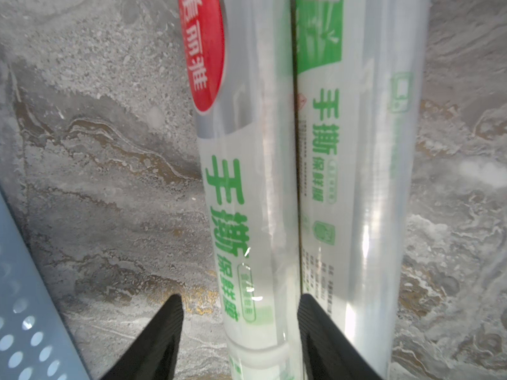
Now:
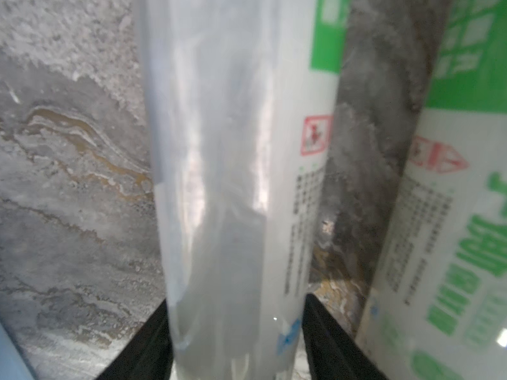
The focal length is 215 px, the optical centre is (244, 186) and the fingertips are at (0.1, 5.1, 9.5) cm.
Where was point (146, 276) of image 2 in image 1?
[153, 234]
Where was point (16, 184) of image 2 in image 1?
[61, 175]
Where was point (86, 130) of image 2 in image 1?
[106, 130]
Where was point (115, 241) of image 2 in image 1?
[129, 209]
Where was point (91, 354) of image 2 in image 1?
[116, 312]
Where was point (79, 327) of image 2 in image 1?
[106, 287]
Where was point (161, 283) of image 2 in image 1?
[164, 237]
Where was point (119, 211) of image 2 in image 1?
[130, 184]
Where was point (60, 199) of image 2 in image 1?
[90, 182]
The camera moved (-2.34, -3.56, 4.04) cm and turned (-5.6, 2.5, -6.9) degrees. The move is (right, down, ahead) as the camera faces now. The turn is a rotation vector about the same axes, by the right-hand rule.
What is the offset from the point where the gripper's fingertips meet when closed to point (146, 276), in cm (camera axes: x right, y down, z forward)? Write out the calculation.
Same point in image 1: (153, 234)
Lens distortion: small
Corrected for the turn = (153, 234) rotated by (5.6, -2.5, 6.9) degrees = (139, 201)
Parallax in y = 201 - 276 = -75 px
Pixels from centre = 201 - 186 = 15 px
Depth = (focal length × move down - pixels from centre × move ahead) / parallax = (215 × (-3.56) - 15 × 4.04) / (-75) = (-765.4 - 60.6) / (-75) = -826 / (-75) = 11.0 cm
Right of the camera ≈ -5.0 cm
Down from the camera ≈ 4.3 cm
From the fingertips = (right, down, depth) - fingertips = (-5.0, 4.3, 11.0) - (0.1, 5.1, 9.5) = (-5.1, -0.8, 1.5) cm
Is that point where the fingertips would close? no
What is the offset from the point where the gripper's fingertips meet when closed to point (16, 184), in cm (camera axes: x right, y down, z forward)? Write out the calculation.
Same point in image 1: (61, 175)
Lens distortion: small
Corrected for the turn = (61, 175) rotated by (5.6, -2.5, 6.9) degrees = (45, 129)
Parallax in y = 129 - 184 = -55 px
Pixels from centre = 129 - 186 = -57 px
Depth = (focal length × move down - pixels from centre × move ahead) / parallax = (215 × (-3.56) - (-57) × 4.04) / (-55) = (-765.4 - (-230.28)) / (-55) = -535.12 / (-55) = 9.7 cm
Right of the camera = (x - centre x) × depth / focal length = (16 - 244) × 9.7 / 215 = -10.3 cm
Down from the camera = (y - centre y) × depth / focal length = (184 - 186) × 9.7 / 215 = -0.1 cm
From the fingertips = (right, down, depth) - fingertips = (-10.3, -0.1, 9.7) - (0.1, 5.1, 9.5) = (-10.4, -5.2, 0.2) cm
Is that point where the fingertips would close? no
